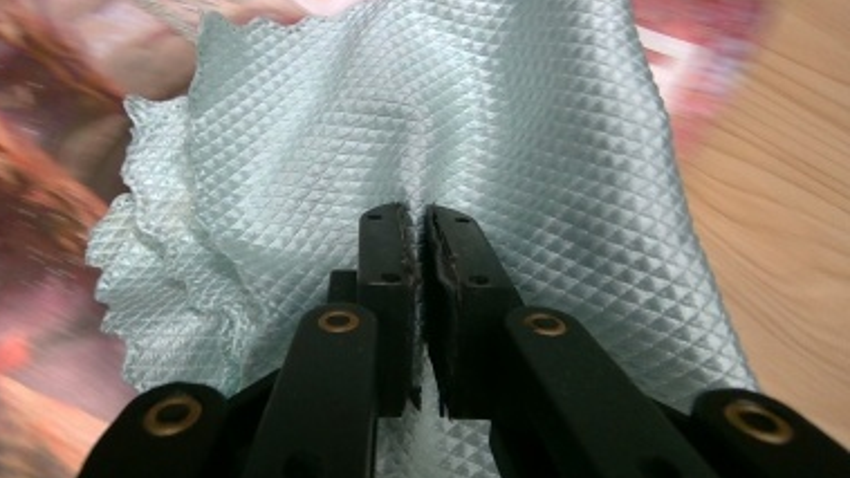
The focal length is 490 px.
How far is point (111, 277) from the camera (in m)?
0.101
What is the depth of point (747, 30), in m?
0.151
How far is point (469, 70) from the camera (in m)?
0.109
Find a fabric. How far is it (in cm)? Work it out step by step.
Pixel: (463, 97)
Edge pixels: (124, 170), (680, 186)
Size in the image = √((680 − 124)² + (186 − 170)²) = 556 px
Real size ≈ 11.3 cm
Distance = focal length × real size ÷ size in the image = 490 × 11.3 ÷ 556 = 10.0 cm
